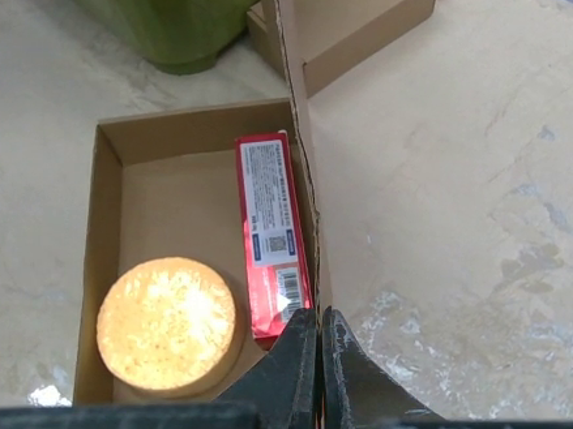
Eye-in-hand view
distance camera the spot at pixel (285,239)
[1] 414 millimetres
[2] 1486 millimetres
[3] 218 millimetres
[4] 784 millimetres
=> [1]
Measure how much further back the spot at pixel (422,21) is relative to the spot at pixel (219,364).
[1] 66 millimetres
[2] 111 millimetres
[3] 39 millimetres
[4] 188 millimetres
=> [4]
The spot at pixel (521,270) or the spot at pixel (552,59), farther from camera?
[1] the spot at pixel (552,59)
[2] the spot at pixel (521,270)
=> [1]
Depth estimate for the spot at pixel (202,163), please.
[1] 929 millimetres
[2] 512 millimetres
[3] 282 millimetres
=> [2]
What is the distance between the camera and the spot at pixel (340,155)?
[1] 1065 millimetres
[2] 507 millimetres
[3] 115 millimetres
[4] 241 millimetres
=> [2]
